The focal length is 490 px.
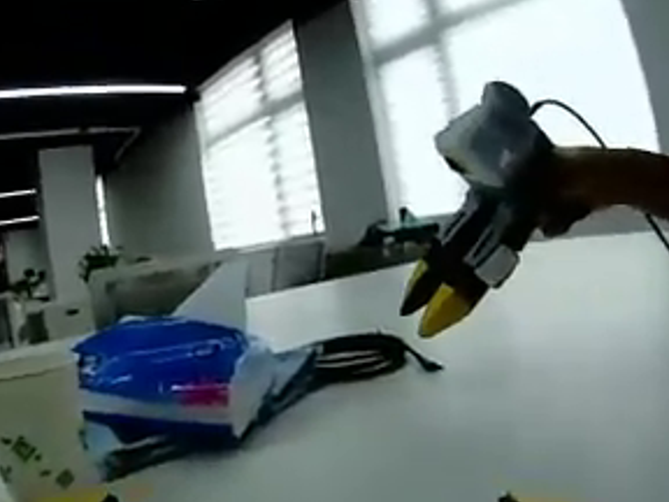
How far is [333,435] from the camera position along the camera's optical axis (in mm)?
315

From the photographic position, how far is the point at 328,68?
11.752ft

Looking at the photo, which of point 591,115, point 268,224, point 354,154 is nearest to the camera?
point 591,115

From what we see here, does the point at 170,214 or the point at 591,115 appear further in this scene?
the point at 170,214

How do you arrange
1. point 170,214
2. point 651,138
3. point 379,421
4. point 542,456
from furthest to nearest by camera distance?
point 170,214, point 651,138, point 379,421, point 542,456

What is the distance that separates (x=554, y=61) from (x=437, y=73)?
0.80 m

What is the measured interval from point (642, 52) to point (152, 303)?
2.37 meters

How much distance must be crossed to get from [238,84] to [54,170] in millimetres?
2344

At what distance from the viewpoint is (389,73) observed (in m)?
3.23

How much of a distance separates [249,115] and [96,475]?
4.46 metres

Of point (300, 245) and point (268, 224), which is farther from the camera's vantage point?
point (268, 224)

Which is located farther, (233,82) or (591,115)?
(233,82)

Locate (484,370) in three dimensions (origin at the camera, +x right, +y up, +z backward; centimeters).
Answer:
(12.9, -10.2, -40.0)

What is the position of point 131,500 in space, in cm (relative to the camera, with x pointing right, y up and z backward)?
(-11.7, -14.3, -24.0)

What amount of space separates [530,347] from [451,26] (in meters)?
2.85

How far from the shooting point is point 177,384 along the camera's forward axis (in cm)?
30.8

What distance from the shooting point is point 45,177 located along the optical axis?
480.9cm

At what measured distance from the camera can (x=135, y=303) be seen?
4.411 feet

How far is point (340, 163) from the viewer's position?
11.710 feet

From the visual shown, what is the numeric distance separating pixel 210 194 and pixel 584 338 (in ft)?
15.85

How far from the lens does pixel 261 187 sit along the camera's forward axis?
14.295 ft

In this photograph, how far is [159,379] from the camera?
0.31 m

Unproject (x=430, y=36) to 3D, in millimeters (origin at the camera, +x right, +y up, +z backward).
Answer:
(626, 1393, -2937)
